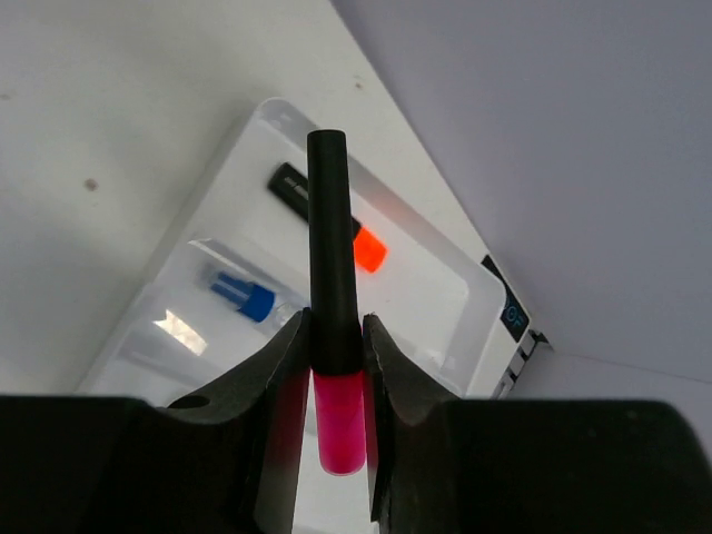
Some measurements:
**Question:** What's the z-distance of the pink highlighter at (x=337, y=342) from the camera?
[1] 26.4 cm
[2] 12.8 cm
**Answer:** 2

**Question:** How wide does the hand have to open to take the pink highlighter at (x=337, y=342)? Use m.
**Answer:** 0.013 m

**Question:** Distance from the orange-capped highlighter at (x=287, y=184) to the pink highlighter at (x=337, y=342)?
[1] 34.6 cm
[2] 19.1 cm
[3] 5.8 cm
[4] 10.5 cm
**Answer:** 2

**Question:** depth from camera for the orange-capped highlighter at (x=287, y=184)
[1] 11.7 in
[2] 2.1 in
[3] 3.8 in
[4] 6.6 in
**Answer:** 1

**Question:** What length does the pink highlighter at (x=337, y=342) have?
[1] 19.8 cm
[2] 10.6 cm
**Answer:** 2

